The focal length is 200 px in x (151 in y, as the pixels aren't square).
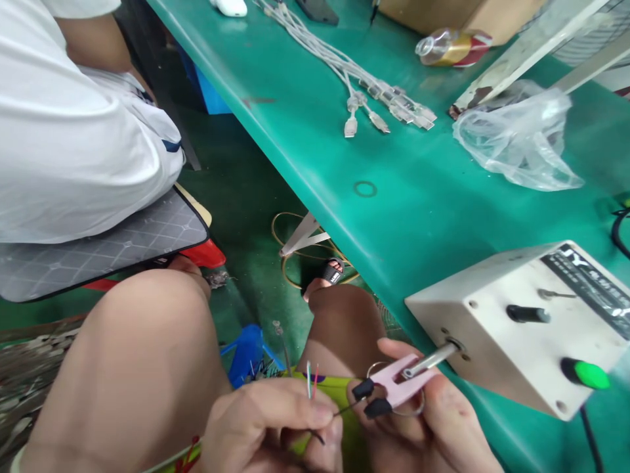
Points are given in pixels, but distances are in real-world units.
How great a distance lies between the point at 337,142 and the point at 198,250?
66.3 cm

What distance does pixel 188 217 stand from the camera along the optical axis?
441 millimetres

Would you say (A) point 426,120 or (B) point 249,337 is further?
(B) point 249,337

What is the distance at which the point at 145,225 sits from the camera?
15.90 inches

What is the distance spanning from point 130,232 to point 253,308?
641 millimetres

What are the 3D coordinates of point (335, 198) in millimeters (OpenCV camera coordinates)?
(22, -55, 230)

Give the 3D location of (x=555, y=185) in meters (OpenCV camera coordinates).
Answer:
(0.344, -0.097, 0.320)

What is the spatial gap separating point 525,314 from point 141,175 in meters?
0.488

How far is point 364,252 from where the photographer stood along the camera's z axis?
20.9 cm

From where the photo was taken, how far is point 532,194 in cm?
35.2

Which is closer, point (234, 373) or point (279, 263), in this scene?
point (234, 373)

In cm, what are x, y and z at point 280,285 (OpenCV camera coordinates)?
(-16.2, 29.7, 93.2)

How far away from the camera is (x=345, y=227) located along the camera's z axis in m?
0.216

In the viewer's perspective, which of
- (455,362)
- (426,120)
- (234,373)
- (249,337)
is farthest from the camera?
(249,337)

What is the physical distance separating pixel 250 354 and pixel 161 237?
18.61 inches

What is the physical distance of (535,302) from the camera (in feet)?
0.521

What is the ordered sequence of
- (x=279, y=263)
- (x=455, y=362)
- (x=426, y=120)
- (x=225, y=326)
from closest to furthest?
(x=455, y=362) < (x=426, y=120) < (x=225, y=326) < (x=279, y=263)

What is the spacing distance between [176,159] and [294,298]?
0.809 meters

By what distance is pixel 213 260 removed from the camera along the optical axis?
2.758ft

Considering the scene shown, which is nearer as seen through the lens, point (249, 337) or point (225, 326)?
point (249, 337)

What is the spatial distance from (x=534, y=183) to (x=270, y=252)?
2.911 ft

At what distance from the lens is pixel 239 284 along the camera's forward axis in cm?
89.2

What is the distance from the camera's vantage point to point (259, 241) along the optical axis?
1.010 meters
